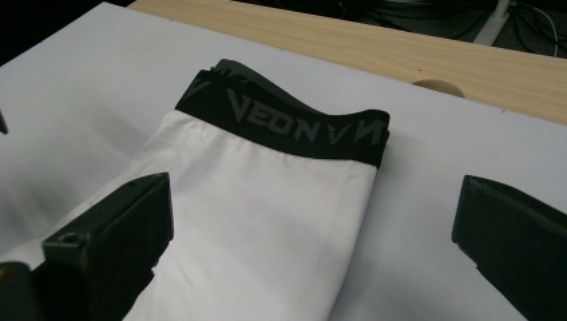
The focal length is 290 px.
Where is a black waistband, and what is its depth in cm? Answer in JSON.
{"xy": [237, 103], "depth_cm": 20.0}
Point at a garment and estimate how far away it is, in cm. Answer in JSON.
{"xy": [270, 163], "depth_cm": 19.2}
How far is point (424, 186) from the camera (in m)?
0.18
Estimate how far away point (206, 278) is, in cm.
17.1
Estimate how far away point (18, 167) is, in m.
0.28
